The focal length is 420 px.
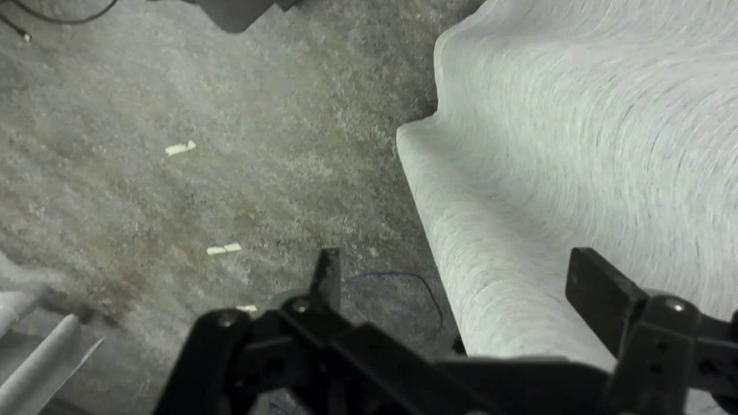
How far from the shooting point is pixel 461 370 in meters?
0.09

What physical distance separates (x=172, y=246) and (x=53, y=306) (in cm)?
59.5

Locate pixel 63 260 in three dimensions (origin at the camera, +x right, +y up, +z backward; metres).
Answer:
(-1.184, -0.203, -1.632)

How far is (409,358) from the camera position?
0.09 m

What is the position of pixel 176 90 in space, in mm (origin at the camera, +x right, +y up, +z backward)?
(-633, 386, -1383)

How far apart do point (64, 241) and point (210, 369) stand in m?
1.89

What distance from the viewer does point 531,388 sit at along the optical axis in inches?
3.44

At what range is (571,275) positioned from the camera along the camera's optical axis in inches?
6.10

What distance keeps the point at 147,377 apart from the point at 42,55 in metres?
1.33

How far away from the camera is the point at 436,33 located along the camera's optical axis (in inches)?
51.91

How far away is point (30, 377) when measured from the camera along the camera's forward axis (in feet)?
4.84

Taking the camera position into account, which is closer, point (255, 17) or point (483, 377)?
point (483, 377)

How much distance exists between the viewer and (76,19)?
1.30 m

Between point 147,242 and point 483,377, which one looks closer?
point 483,377

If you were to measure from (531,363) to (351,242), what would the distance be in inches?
59.31

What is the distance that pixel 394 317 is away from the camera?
1.74 m

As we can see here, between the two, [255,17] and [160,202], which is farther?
[160,202]
